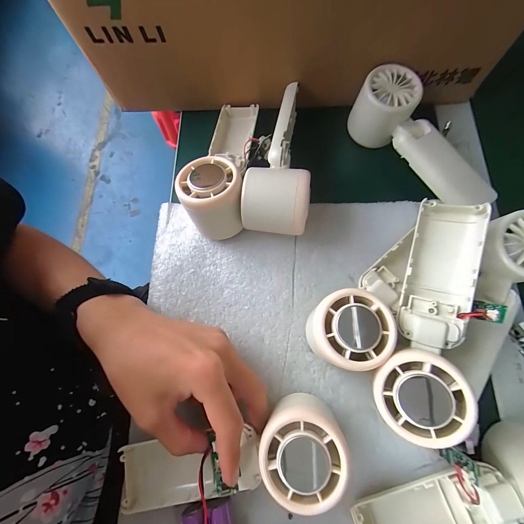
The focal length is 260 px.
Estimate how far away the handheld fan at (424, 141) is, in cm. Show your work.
Edges: (377, 66), (472, 205)
True size ≈ 17.3 cm
Size in the image = √((472 − 377)² + (205 − 66)²) = 168 px
Depth = focal length × true size ÷ size in the image = 260 × 17.3 ÷ 168 = 26.8 cm
